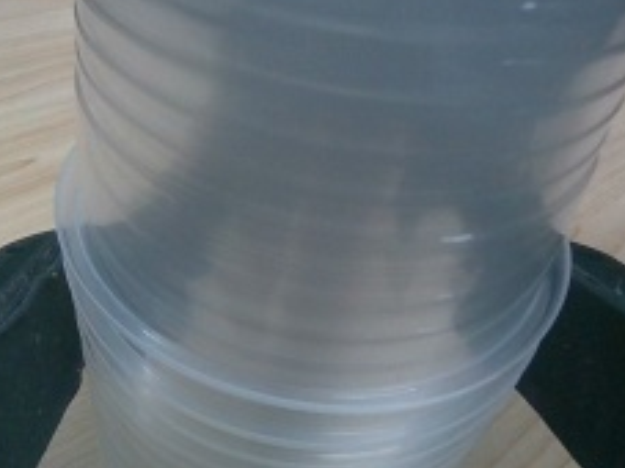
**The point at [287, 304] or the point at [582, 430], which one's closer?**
the point at [287, 304]

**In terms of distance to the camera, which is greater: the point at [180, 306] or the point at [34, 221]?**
the point at [34, 221]

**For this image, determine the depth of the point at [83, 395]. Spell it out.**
sixteen centimetres

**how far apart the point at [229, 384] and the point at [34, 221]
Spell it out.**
seventeen centimetres

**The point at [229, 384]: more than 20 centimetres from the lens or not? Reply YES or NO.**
NO

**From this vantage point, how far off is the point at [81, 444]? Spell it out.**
fifteen centimetres

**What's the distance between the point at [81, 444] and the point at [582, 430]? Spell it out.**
twelve centimetres

